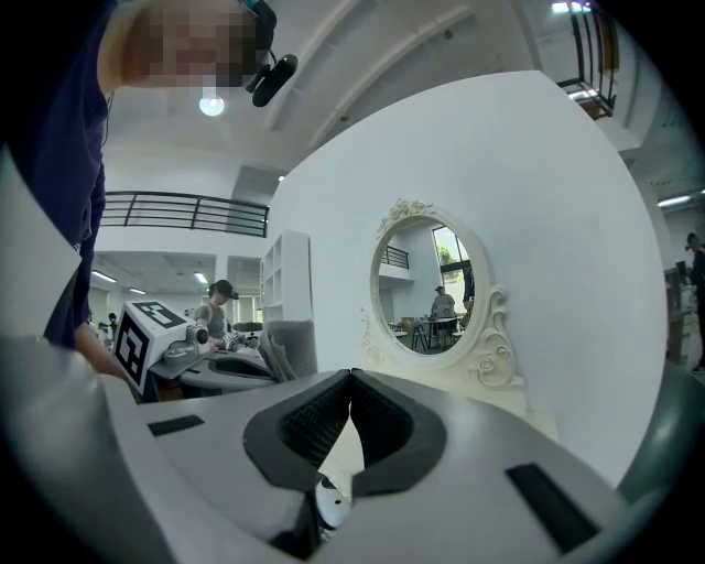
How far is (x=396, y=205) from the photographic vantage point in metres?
0.676

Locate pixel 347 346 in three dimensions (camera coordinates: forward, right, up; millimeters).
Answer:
(972, -30, -379)

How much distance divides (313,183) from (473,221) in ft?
5.044

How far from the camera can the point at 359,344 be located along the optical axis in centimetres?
88.9

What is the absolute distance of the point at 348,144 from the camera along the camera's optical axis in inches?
42.26

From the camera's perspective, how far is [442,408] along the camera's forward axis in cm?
6.0

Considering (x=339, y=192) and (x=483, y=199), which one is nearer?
(x=483, y=199)

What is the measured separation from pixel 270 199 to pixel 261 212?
1.791ft

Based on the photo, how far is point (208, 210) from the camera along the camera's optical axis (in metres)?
2.547

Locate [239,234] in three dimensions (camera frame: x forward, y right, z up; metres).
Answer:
(2.872, -2.247, 0.996)

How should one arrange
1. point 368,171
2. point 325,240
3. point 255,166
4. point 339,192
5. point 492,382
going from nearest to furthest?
point 492,382
point 368,171
point 339,192
point 325,240
point 255,166

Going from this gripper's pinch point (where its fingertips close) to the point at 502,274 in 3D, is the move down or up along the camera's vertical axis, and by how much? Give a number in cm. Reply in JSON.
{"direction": "up", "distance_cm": 8.1}

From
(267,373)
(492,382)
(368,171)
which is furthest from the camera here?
(368,171)

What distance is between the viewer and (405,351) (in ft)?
2.127

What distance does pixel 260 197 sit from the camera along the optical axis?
3500 mm

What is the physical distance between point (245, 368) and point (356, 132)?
1526mm

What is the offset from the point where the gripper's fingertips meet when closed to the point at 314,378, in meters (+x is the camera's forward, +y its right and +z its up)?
(-0.012, -0.017, -0.006)

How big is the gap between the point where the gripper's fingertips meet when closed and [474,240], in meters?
0.569

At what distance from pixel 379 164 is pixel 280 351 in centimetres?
102.1

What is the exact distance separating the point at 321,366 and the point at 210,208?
364.8cm

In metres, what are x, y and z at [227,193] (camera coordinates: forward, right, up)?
(2.872, -2.739, 1.990)

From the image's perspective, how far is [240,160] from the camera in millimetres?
3163

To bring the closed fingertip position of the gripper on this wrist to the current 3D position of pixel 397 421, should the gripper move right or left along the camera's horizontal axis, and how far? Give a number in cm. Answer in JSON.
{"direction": "right", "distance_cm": 2.8}

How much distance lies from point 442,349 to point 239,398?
2.111 feet

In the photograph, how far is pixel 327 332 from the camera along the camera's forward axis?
1160 millimetres

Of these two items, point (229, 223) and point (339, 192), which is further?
point (229, 223)
